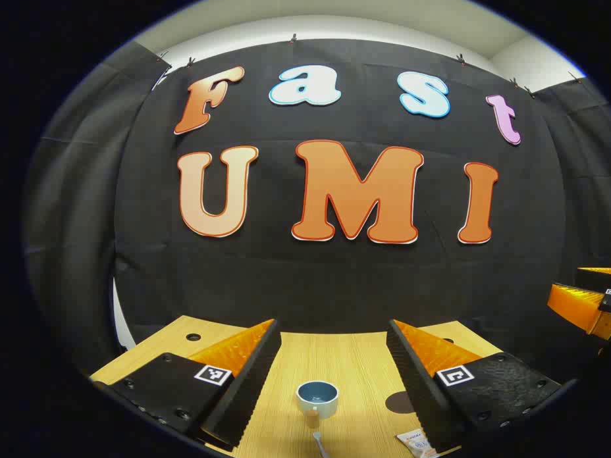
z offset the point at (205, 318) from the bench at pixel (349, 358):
21.1 centimeters
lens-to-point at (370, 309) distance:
59.8 centimeters
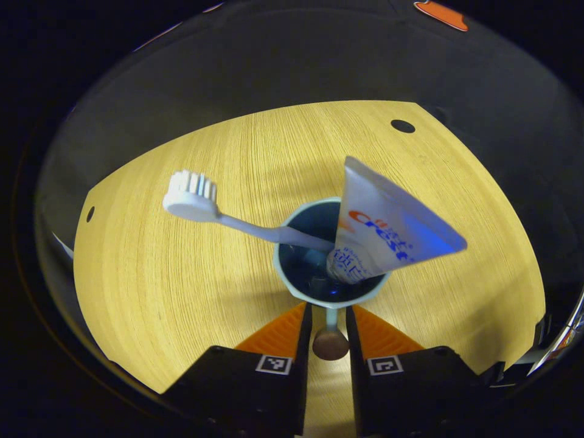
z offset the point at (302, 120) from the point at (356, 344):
28.8 centimeters
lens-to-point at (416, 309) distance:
18.4 centimeters
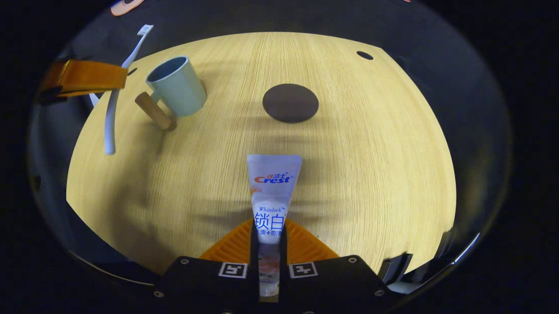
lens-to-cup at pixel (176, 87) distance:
17.7 centimeters
